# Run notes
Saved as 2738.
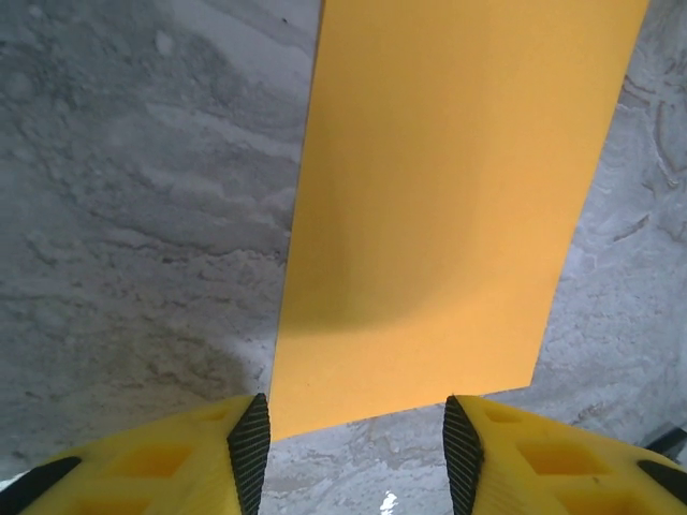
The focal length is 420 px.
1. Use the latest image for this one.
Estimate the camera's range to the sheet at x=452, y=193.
0.105 m.
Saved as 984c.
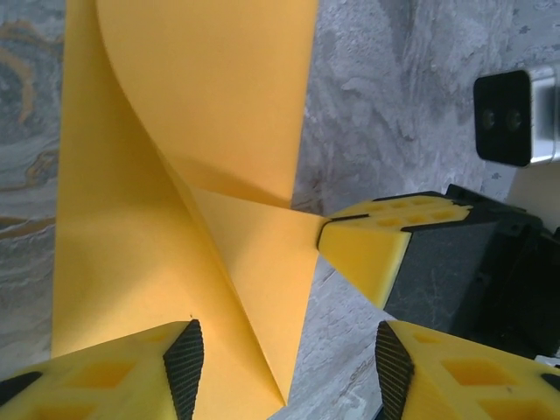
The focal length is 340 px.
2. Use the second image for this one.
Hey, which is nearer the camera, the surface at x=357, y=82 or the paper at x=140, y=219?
The paper at x=140, y=219.
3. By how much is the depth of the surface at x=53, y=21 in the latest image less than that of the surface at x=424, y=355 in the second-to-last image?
0.050 m.
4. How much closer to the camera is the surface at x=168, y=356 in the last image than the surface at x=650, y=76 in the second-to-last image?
0.059 m.
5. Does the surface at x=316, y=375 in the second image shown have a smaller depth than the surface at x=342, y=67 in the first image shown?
No.
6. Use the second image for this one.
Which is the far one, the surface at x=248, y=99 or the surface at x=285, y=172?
The surface at x=285, y=172.
